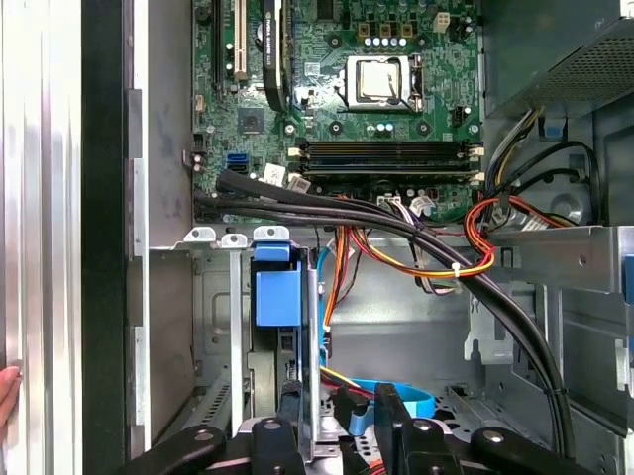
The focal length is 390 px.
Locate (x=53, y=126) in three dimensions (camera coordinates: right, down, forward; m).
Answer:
(-0.233, -0.103, 0.343)

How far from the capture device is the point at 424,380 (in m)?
0.344

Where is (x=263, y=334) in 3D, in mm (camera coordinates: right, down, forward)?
(-27, 45, 191)

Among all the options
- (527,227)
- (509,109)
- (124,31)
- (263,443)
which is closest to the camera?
(263,443)

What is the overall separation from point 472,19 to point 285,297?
30.5cm

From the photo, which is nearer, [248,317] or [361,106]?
[248,317]

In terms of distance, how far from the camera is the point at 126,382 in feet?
0.557

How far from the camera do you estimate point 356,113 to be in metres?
0.332

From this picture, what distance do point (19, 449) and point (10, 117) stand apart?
291 mm

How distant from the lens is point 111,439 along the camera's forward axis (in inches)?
6.60

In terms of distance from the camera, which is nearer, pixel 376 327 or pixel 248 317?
pixel 248 317

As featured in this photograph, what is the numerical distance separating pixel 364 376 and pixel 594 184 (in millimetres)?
260

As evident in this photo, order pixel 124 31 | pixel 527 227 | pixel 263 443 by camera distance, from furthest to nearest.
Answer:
pixel 527 227 > pixel 124 31 > pixel 263 443

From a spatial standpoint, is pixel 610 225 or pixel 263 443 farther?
pixel 610 225

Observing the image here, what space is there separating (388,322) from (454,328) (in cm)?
5.9

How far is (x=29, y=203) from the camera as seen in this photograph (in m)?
0.340

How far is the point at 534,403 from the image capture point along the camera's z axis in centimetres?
26.3

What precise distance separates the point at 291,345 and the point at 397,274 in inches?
6.99

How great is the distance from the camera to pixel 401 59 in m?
0.327

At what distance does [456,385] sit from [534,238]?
0.158 metres

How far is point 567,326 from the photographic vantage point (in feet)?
0.780

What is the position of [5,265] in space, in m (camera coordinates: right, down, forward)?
(-0.273, 0.020, 0.339)

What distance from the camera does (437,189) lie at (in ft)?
1.074
